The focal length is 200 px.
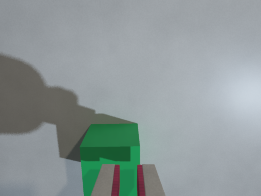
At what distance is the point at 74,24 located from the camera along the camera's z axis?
127 mm

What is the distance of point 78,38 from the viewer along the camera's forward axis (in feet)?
0.422

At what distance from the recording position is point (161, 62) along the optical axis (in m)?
0.133

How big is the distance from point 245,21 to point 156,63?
0.062 m

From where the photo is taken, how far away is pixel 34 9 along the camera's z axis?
0.124 meters

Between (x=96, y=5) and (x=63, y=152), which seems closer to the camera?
(x=96, y=5)

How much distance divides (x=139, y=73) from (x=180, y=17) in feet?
0.144

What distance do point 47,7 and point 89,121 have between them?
0.262 ft

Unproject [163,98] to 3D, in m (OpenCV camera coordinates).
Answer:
(0.023, 0.000, 0.139)

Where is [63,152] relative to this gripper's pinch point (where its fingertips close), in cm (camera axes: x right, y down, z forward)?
(-5.0, 0.4, 5.2)

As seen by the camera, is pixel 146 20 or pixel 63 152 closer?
pixel 146 20

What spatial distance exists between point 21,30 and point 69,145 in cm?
8.6

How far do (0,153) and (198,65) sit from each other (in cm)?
15.9

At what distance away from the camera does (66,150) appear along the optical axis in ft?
0.490

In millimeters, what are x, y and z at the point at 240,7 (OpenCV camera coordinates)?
(70, -57, 125)

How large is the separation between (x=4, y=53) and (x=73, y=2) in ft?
0.187

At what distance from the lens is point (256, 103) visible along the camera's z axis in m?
0.141

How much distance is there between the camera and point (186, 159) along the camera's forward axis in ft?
0.498

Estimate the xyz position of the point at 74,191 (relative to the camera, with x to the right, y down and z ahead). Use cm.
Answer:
(-4.5, 7.5, 15.8)

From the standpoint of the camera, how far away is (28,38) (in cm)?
12.9

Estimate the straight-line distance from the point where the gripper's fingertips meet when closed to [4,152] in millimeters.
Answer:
108

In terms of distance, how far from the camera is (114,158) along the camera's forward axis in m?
0.113
